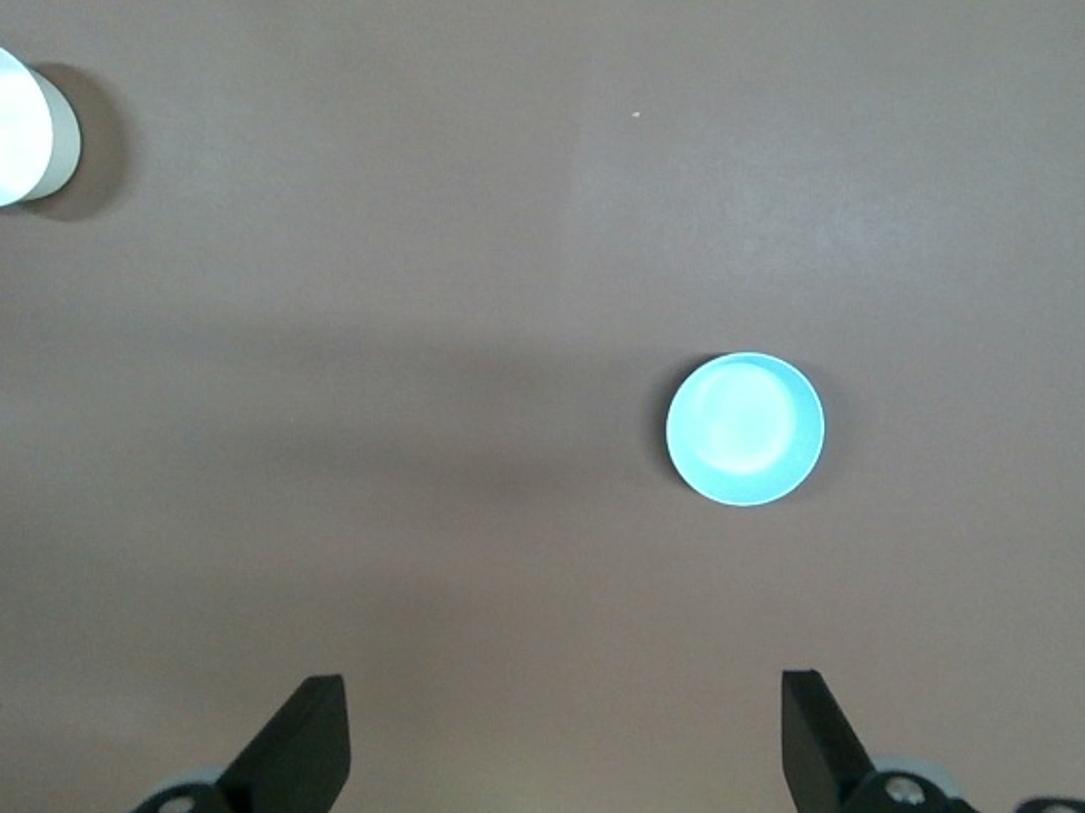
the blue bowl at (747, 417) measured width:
12.1 cm
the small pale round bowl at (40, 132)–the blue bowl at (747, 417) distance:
58.5 cm
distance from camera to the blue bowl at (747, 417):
58.9 cm
